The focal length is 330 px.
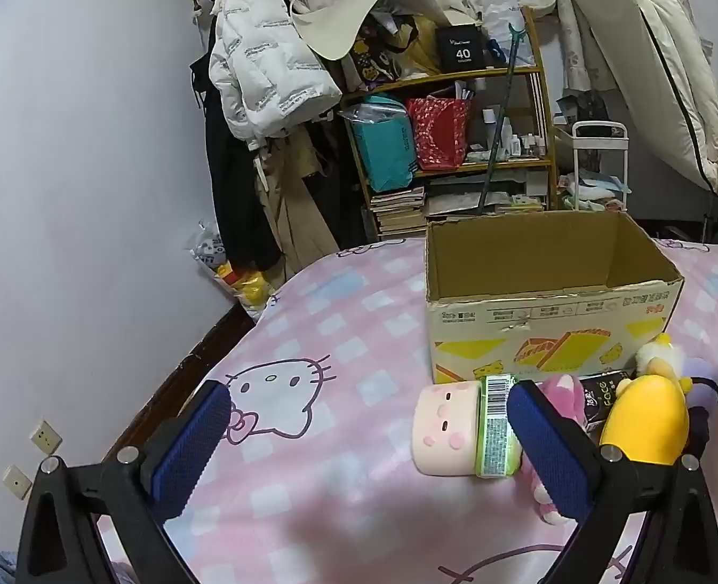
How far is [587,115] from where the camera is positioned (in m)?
0.675

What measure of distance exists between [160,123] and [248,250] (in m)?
0.616

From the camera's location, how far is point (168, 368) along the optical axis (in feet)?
3.443

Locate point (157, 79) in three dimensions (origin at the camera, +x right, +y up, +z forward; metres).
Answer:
(-0.780, 0.802, 0.883)

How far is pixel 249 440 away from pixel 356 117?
37.88 inches

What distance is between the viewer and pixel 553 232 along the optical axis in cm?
32.5

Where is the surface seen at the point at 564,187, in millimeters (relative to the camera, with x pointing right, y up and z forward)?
(681, 349, 903)

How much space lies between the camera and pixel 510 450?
0.629 ft

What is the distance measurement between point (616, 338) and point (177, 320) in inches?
49.22

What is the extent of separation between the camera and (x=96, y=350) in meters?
0.791

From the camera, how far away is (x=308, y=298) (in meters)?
0.533

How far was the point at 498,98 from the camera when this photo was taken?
103.2cm

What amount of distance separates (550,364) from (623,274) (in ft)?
0.556

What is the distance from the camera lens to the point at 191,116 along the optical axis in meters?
1.050

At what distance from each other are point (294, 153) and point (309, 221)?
25.6 cm

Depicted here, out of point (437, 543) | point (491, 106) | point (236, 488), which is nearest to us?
point (437, 543)

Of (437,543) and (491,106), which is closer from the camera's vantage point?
(437,543)

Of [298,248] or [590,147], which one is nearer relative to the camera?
[590,147]

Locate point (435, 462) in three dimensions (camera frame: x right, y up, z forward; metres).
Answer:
(0.057, -0.129, 0.221)

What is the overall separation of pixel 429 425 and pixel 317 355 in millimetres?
200

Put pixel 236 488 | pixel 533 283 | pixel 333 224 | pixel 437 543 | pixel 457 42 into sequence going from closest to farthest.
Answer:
pixel 437 543 < pixel 236 488 < pixel 533 283 < pixel 457 42 < pixel 333 224

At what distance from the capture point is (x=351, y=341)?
0.401m

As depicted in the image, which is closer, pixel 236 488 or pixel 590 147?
pixel 236 488
